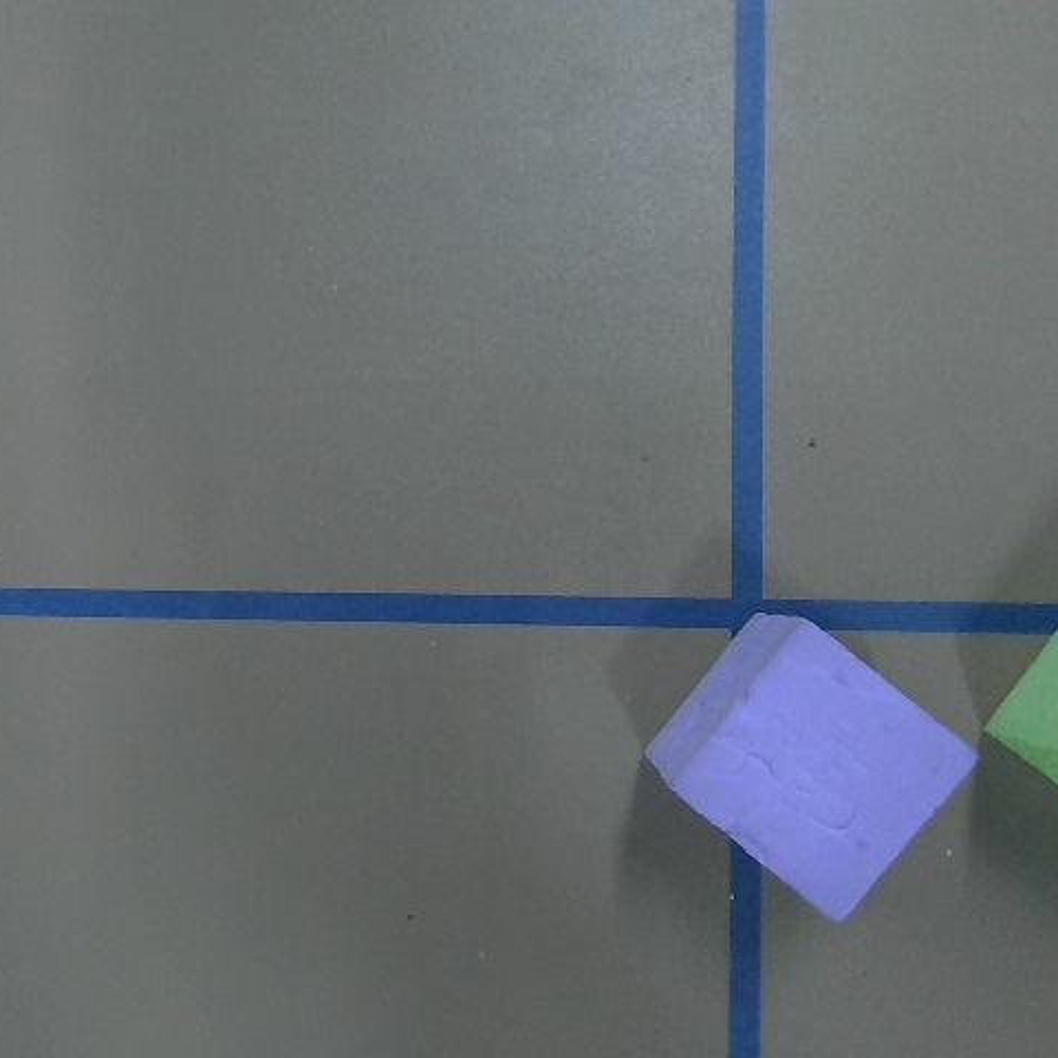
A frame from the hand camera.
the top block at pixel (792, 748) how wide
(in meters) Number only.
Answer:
0.072
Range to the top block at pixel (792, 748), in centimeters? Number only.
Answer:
28.0
